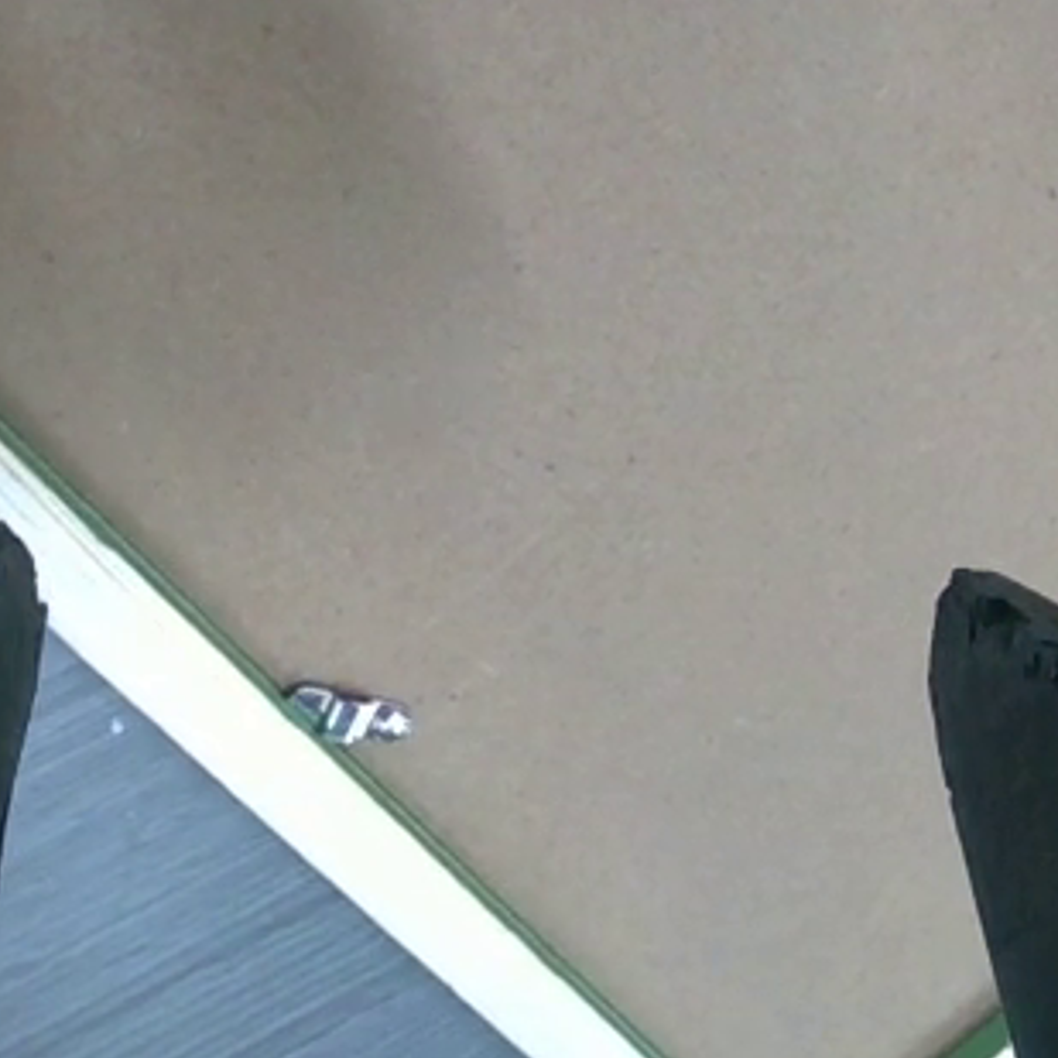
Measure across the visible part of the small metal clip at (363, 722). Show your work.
Real size ≈ 2.1 cm
Edge pixels: (295, 706), (409, 733)
Size in pixels = sqrt((409 - 295)^2 + (733 - 706)^2) = 117 px
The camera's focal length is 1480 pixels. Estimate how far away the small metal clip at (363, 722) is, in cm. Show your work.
Depth = focal length * real size / size in pixels = 1480 * 2.1 / 117 = 26.6 cm
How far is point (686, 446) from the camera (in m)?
0.25
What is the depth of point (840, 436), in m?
0.26
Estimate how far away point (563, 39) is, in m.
0.23
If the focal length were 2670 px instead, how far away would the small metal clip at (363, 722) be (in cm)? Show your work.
Depth = focal length * real size / size in pixels = 2670 * 2.1 / 117 = 47.9 cm
